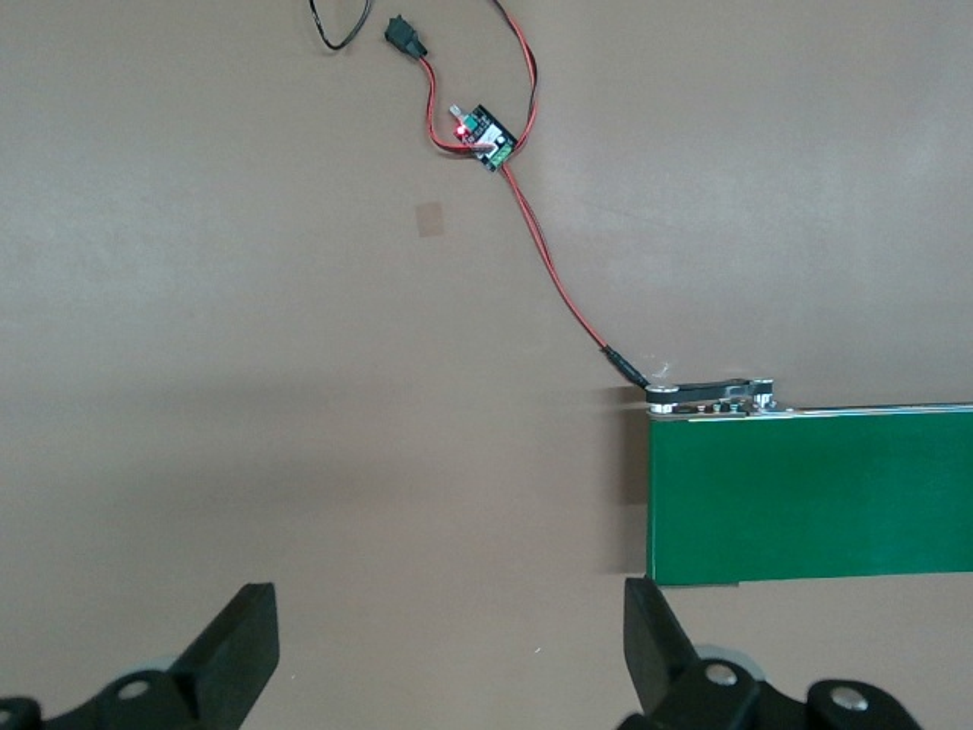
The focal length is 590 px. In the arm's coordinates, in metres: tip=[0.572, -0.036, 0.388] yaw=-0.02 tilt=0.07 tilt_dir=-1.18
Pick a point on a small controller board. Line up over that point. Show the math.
Small controller board: pixel (478, 128)
Going straight down, the gripper lands at: (469, 375)
Offset right in the image: about 0.012 m
Offset up in the image: about 0.220 m
Image right, in the arm's axes = (cos(yaw), sin(yaw)) = (cos(-0.02), sin(-0.02)) = (1.000, -0.020)
Image up, in the arm's axes = (-sin(yaw), cos(yaw)) = (0.020, 1.000)
Move = offset right * image right + offset up * image up = 0.012 * (1.000, -0.020) + 0.220 * (0.020, 1.000) = (0.016, 0.220) m
Goal = tip + move = (0.572, -0.036) + (0.016, 0.220) = (0.588, 0.184) m
Distance to move = sqrt(0.016^2 + 0.220^2) = 0.221 m
Lined up to begin with (within 0.02 m)? 0.221 >= 0.02, so no
